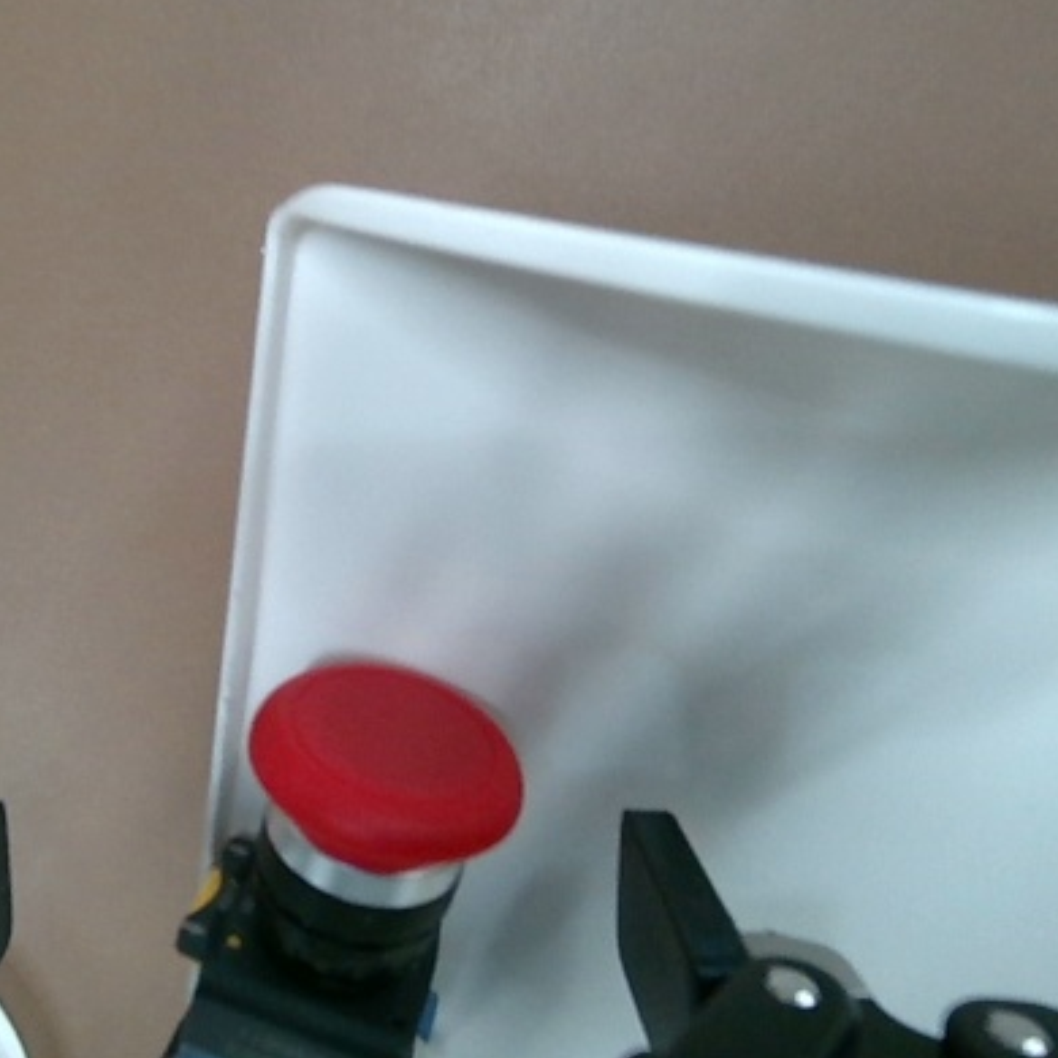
sensor-to-red-capped button at (381, 760) distance	154 mm
the red-capped button at (381, 760) width estimate	40 mm
